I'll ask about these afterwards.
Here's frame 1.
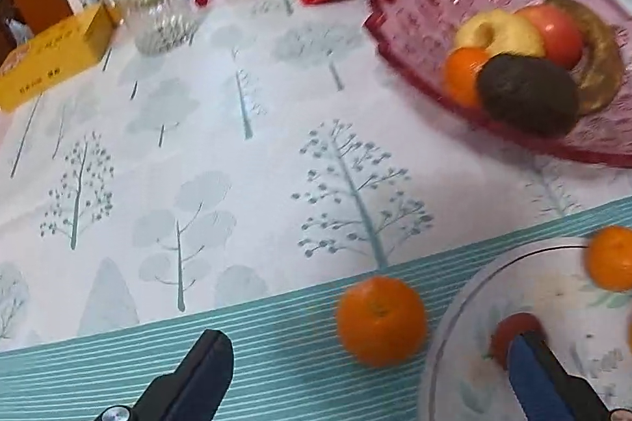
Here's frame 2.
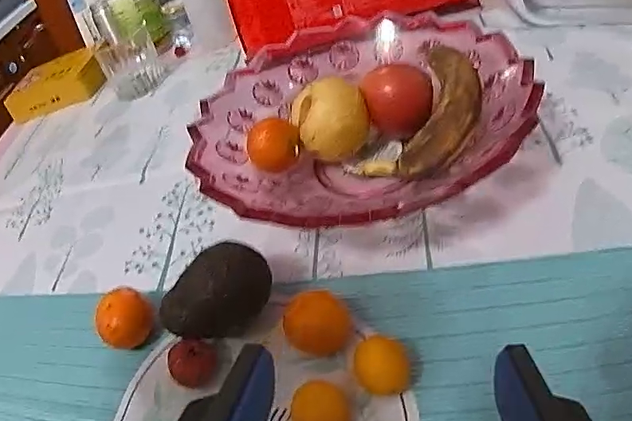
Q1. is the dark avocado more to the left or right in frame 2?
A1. Left

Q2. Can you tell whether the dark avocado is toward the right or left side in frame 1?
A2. Right

